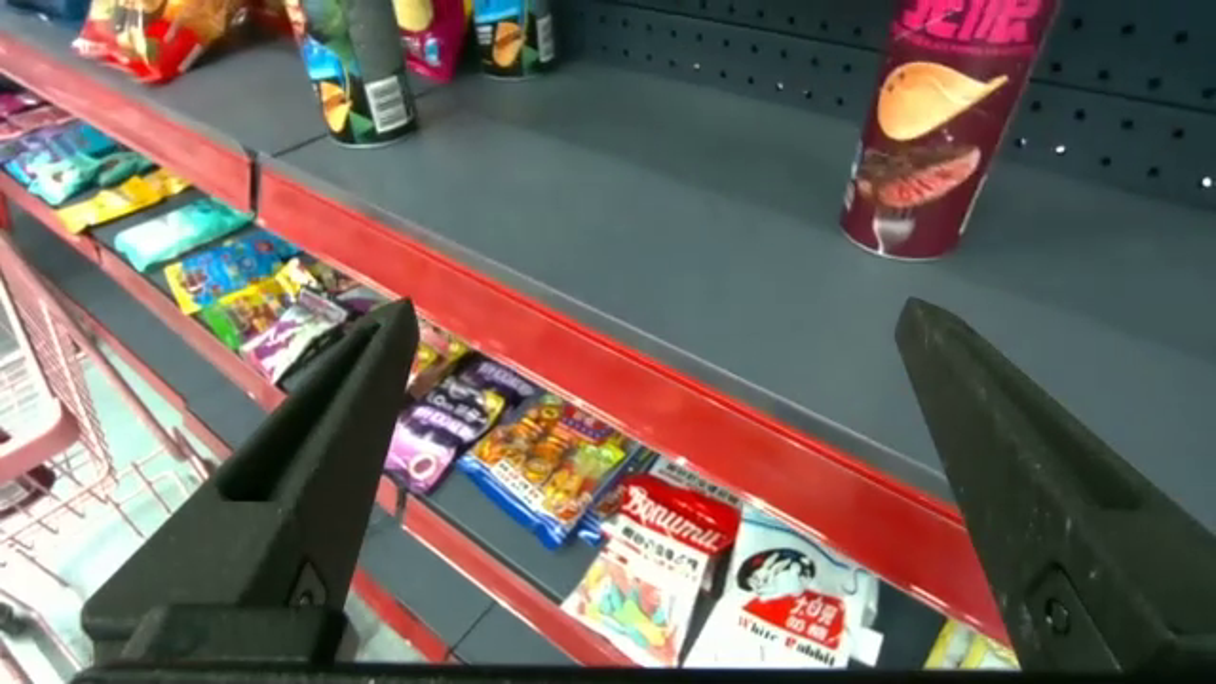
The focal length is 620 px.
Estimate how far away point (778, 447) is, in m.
0.25
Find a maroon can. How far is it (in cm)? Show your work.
Position in the image: (964, 40)
Endpoints: (874, 99), (1000, 137)
Apparent size = sqrt((1000 - 874)^2 + (137 - 99)^2) = 132 px
Real size: about 5.8 cm
Distance from the camera = focal length * real size / apparent size = 620 * 5.8 / 132 = 27.2 cm
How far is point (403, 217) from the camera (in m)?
0.37
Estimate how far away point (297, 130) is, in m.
0.47
